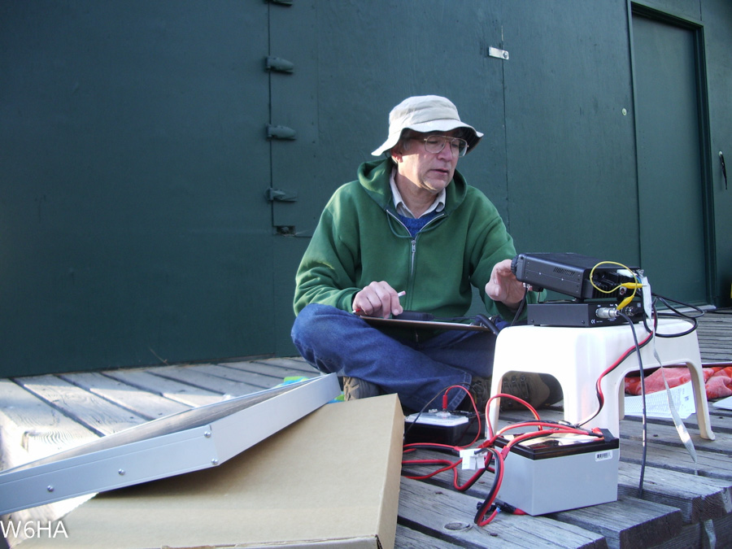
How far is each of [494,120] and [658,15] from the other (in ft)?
7.79

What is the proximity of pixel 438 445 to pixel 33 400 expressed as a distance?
1.48 m

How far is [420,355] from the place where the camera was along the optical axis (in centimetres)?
167

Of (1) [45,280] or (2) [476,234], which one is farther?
(1) [45,280]

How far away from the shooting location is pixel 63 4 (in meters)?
2.59

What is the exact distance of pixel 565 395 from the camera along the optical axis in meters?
1.14

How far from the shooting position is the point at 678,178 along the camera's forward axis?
17.2ft

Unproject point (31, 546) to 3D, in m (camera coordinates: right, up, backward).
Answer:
(-0.38, -0.31, -0.69)

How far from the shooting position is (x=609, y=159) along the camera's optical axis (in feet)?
15.3

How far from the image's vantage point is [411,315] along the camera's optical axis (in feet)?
5.59

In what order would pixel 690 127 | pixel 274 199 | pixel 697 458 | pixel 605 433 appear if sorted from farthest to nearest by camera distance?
1. pixel 690 127
2. pixel 274 199
3. pixel 697 458
4. pixel 605 433

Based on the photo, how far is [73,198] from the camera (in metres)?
2.60

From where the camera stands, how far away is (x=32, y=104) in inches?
99.8

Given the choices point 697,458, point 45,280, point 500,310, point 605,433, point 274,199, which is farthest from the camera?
point 274,199

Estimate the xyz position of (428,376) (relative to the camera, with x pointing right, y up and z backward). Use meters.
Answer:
(0.17, -0.27, -1.62)

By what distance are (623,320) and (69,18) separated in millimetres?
2556

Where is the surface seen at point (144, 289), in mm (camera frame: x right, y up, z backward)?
(-1004, -70, -2750)

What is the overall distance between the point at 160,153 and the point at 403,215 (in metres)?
1.42

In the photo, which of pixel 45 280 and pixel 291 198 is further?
pixel 291 198

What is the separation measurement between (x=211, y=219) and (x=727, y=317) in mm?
3760

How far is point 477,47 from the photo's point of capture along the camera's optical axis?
12.6 feet

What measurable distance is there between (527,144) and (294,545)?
3807 millimetres

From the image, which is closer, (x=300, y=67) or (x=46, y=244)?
(x=46, y=244)
